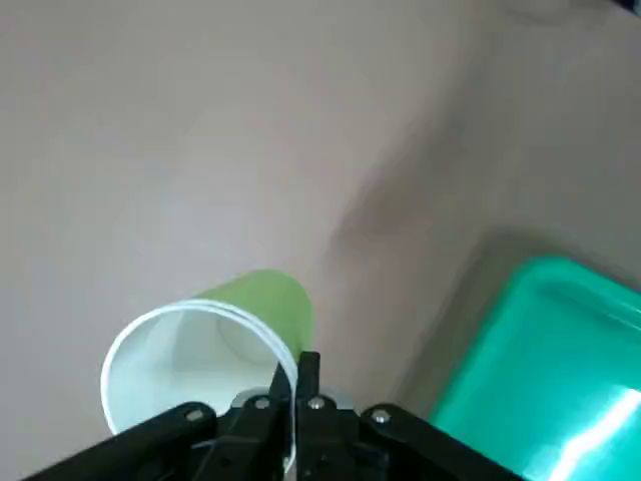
Query: I'd like to know the distance between the green cup seen at x=215, y=346 and point x=8, y=249. Give it in cm. Reply in plain English.
Result: The distance separating the green cup seen at x=215, y=346 and point x=8, y=249 is roughly 25.3 cm.
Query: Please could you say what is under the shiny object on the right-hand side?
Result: A plain beige-grey surface.
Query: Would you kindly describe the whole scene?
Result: A black gripper is at the bottom of the view, at the rim of a green cup with a white inside. To the right is a shiny blue-green object with rounded corners, resting on a plain beige-grey surface. Soft shadows fall across the surface, and a small dark object is just visible in the top right corner.
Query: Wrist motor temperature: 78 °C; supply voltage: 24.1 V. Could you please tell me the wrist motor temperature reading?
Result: 78 °C.
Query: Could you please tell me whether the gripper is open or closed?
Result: The gripper's fingers appear to be closed, with the rim of a cup between them.
